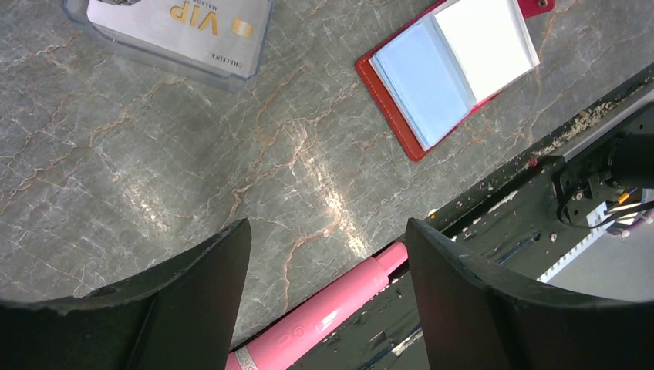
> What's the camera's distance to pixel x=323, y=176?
I'd estimate 27.9cm.
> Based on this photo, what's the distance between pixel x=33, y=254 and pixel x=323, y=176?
Looks like 20.4cm.
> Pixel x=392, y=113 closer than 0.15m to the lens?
No.
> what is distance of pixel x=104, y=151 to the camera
Around 22.1cm.
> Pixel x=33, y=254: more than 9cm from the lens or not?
Yes.
